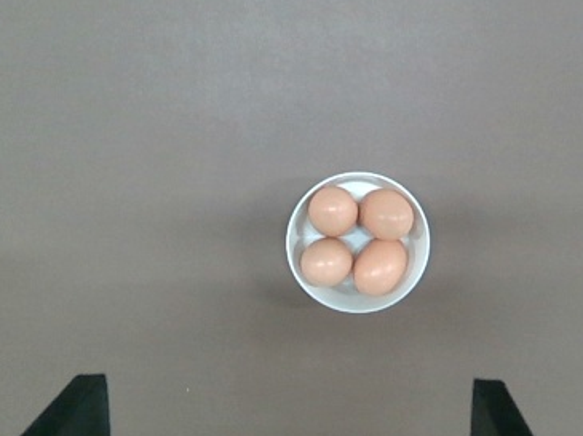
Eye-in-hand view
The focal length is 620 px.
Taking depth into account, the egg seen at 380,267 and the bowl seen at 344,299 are 0.044m apart.
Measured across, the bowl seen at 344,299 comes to 0.121m.
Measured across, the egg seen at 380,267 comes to 0.045m.
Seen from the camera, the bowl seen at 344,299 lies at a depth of 0.529m.
